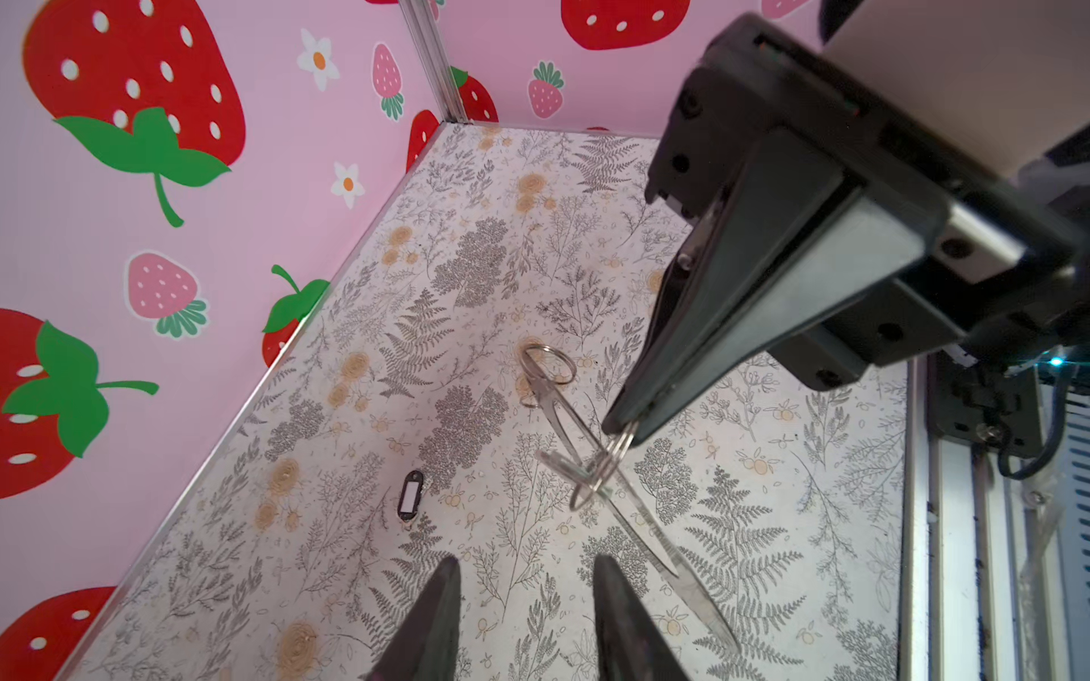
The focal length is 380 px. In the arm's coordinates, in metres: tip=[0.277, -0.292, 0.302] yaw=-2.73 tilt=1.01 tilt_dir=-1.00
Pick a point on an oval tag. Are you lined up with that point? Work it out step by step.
Oval tag: at (410, 495)
Where the gripper would land, going straight down: (604, 587)
Gap right in the picture ≈ -0.198 m
Gap up in the picture ≈ 0.085 m
Picture right, in the arm's axes = (cos(yaw), sin(yaw)) = (cos(-2.73), sin(-2.73)) = (-0.916, -0.400)
Picture up, in the arm's axes = (-sin(yaw), cos(yaw)) = (0.400, -0.916)
Move = gap right × picture right + gap up × picture up = -0.198 × (-0.916, -0.400) + 0.085 × (0.400, -0.916) = (0.215, 0.001) m
Target = tip + move = (0.277, -0.292) + (0.215, 0.001) = (0.492, -0.291) m
Length of the move = √(0.215² + 0.001²) = 0.215 m
Lined up (within 0.02 m)? 0.215 ≥ 0.02, so no
